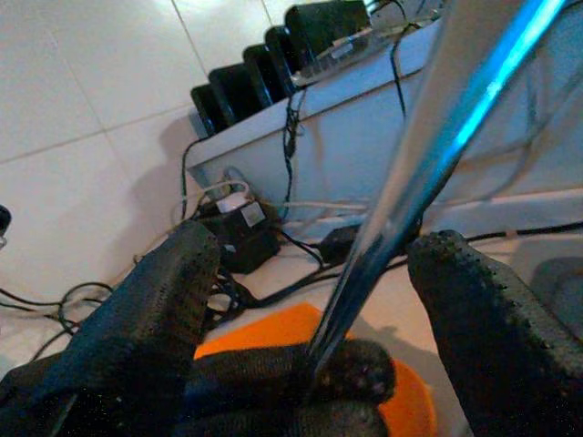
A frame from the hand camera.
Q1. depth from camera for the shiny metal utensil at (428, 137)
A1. I'd estimate 6 cm.

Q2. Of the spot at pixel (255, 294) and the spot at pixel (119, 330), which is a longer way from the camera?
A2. It's the spot at pixel (255, 294).

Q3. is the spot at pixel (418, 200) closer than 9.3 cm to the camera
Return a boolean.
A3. True

